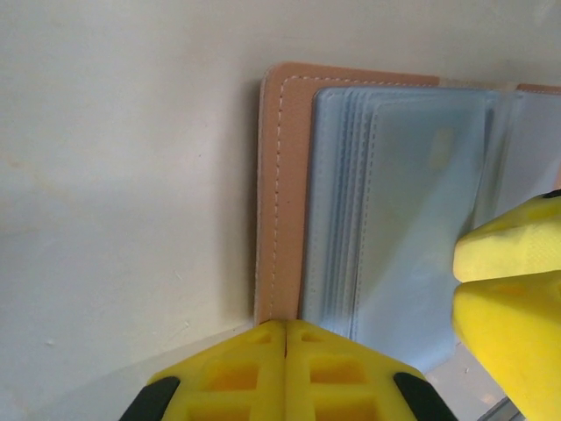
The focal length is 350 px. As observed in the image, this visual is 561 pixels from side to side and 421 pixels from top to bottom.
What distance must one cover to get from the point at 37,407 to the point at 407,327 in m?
0.102

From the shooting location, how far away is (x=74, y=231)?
0.063 metres

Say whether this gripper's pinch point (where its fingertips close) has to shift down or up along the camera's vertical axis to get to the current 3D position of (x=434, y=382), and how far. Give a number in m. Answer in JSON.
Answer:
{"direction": "down", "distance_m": 0.050}

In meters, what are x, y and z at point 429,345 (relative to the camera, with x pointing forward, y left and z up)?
(0.127, -0.055, -0.050)

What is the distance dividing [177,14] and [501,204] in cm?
13.2

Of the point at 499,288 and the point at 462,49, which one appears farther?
the point at 462,49

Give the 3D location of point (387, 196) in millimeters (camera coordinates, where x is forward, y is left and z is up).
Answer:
(91, -28, 3)

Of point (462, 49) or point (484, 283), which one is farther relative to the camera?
point (462, 49)

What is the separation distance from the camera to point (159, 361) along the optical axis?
81 millimetres

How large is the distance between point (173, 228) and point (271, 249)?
0.023 metres

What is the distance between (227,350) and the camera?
7.4 cm

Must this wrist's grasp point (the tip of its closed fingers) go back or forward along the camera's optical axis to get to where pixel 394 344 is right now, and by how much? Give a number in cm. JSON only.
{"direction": "forward", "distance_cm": 2.0}

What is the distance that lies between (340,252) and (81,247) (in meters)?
0.059

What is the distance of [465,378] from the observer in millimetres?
188

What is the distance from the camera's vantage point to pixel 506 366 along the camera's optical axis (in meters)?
0.078

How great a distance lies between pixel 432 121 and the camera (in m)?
0.092

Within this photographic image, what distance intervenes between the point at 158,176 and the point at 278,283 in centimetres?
3.8

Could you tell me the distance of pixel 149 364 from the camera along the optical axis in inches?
3.13

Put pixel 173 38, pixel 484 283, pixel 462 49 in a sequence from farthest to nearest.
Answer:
pixel 462 49
pixel 484 283
pixel 173 38

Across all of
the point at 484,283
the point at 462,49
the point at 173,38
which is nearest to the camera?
the point at 173,38

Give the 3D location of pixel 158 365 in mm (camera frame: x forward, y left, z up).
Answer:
(81, 29, -37)

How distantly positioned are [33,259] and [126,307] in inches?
0.80

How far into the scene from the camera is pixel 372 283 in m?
0.098

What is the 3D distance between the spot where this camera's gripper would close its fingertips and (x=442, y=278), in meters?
0.061

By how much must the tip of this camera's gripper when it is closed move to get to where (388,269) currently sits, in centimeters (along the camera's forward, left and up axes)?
(0.7, -3.0, 1.7)

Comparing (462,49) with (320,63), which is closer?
(320,63)

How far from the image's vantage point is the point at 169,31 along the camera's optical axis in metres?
0.062
